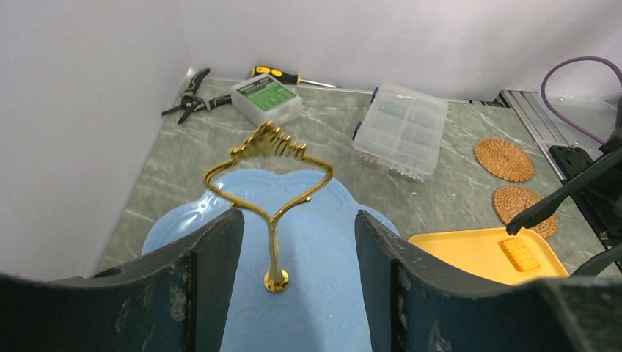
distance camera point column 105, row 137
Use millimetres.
Its depth is about 397 millimetres.
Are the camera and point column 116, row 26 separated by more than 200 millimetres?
yes
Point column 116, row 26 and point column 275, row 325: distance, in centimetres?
They're about 43.1 centimetres apart.
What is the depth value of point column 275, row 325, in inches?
Close to 6.6 inches.
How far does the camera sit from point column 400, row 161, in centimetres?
It's roughly 49.6 centimetres from the lens.
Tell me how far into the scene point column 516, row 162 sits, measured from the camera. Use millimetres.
The camera is 576 millimetres from point column 516, row 162.
